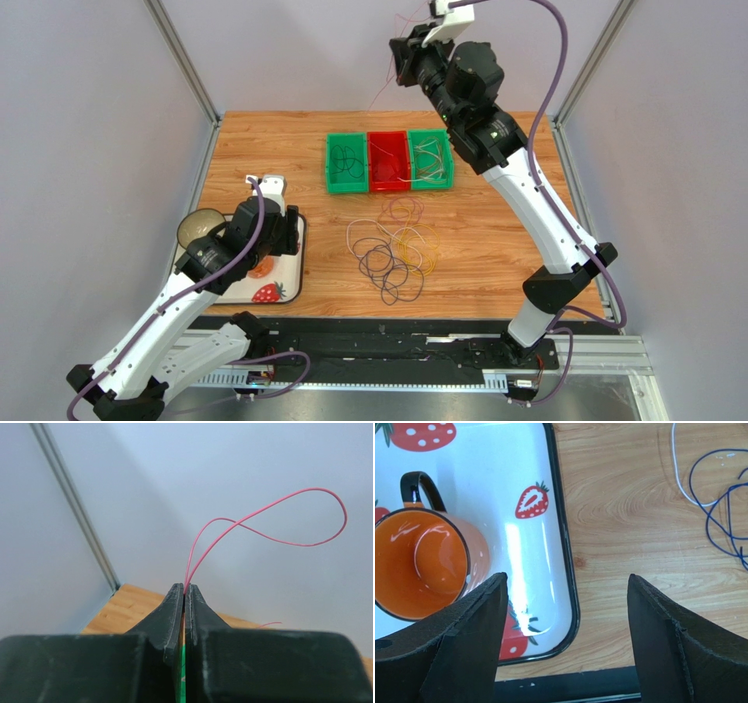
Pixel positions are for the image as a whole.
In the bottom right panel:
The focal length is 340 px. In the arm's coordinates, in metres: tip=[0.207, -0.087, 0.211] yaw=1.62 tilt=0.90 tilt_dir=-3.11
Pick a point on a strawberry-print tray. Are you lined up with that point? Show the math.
Strawberry-print tray: pixel (490, 443)
Spot straight below the gripper: (564, 563)
Gap right in the picture ~ -0.077 m
Gap up in the picture ~ 0.121 m
Picture right, in the arm's axes = (cos(yaw), sin(yaw)) = (cos(1.62), sin(1.62)) = (-0.049, 0.999)
Picture up, in the arm's axes = (-sin(yaw), cos(yaw)) = (-0.999, -0.049)
Move = gap right * picture right + gap up * picture up = -0.077 * (-0.049, 0.999) + 0.121 * (-0.999, -0.049) = (-0.117, -0.083) m
New position = tip + move = (0.207, -0.087) + (-0.117, -0.083) = (0.090, -0.170) m
Distance to move = sqrt((-0.117)**2 + (-0.083)**2) = 0.143 m
Lined up (within 0.02 m)? 0.143 >= 0.02, so no
